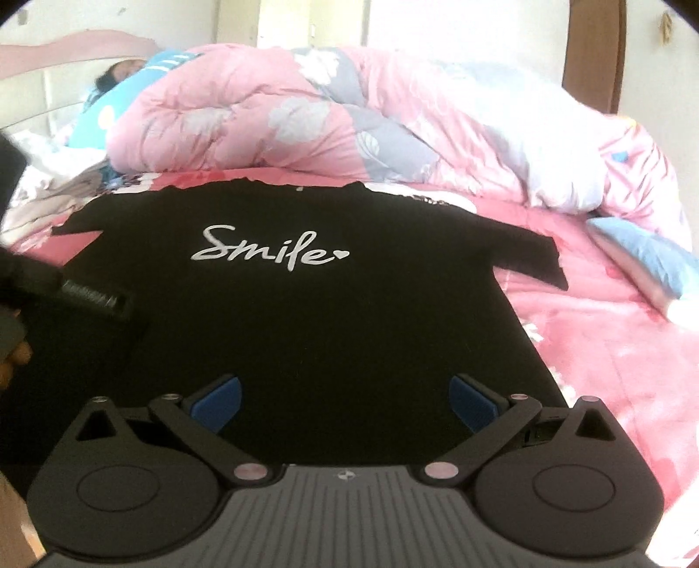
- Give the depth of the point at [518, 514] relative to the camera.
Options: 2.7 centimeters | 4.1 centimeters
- 4.1 centimeters
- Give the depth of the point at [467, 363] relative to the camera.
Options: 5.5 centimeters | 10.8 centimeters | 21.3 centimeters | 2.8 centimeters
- 21.3 centimeters
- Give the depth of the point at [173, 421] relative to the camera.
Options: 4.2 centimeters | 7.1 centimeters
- 7.1 centimeters
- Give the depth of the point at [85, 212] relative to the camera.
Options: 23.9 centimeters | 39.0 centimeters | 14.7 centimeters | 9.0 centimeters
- 39.0 centimeters
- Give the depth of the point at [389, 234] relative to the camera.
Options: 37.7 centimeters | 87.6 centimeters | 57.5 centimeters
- 37.7 centimeters
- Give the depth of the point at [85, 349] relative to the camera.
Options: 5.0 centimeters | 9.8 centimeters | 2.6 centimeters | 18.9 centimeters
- 18.9 centimeters
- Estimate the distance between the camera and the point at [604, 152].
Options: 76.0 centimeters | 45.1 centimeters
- 45.1 centimeters
